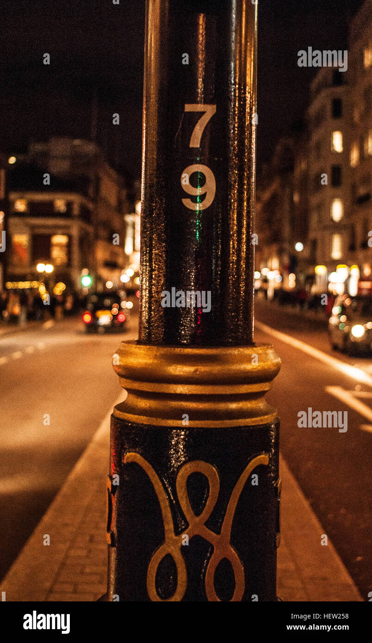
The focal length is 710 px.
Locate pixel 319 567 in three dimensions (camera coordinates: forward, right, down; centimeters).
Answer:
(483, 90, 167)

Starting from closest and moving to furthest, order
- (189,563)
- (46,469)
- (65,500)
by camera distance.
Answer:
(189,563)
(65,500)
(46,469)

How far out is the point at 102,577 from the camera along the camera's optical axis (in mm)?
4516

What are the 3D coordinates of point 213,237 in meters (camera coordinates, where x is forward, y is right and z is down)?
(2.45, 0.10, -0.29)

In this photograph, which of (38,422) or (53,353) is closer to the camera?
(38,422)

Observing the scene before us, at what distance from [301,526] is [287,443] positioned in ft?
12.4

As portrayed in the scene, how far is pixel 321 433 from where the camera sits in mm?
10227

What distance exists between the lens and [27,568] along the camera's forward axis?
4.78 m

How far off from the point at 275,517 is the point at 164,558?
16.5 inches

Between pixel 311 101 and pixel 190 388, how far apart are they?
7730 centimetres

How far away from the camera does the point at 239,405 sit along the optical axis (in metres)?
2.39

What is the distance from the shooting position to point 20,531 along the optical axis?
5832 mm

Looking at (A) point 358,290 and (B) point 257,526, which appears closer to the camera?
(B) point 257,526

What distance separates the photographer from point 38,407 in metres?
11.9

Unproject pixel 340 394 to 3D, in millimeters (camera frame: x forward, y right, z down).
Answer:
(13523, 2933, 1394)

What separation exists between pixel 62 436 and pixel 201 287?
7.59 metres

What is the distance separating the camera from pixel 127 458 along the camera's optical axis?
241 centimetres

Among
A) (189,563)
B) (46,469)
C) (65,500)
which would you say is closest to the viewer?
(189,563)

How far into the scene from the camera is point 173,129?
247cm

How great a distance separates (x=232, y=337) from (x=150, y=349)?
294mm

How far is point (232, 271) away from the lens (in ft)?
8.16

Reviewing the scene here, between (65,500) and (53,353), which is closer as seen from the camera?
(65,500)

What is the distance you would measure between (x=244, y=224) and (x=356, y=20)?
191 ft
